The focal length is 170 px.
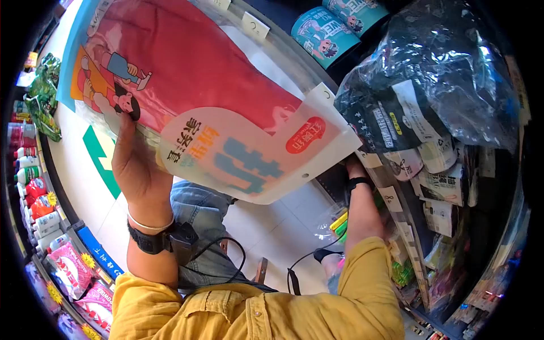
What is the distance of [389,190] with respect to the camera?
0.295 meters

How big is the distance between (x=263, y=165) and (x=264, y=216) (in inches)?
21.60

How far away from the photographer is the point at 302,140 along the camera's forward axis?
17.3 centimetres

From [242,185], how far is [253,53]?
0.143 metres

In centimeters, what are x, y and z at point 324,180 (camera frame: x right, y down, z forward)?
(17.1, 5.9, 54.0)

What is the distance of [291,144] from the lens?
173mm

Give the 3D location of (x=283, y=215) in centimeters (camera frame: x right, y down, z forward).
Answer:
(5.1, 22.0, 69.4)

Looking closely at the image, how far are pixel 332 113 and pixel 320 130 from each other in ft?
0.074

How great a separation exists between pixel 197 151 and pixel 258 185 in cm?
8.5

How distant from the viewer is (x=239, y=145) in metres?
0.157

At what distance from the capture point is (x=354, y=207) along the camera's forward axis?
0.375 meters

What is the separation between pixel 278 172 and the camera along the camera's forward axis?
19.6 cm

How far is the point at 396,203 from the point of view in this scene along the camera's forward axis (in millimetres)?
297

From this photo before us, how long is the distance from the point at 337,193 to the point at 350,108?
41.4cm

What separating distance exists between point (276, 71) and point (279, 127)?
5.9 cm

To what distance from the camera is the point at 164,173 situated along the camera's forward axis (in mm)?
158

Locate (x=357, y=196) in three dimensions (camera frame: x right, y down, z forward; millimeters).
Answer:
(214, 84, 386)

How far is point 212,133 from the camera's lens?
14.1 centimetres
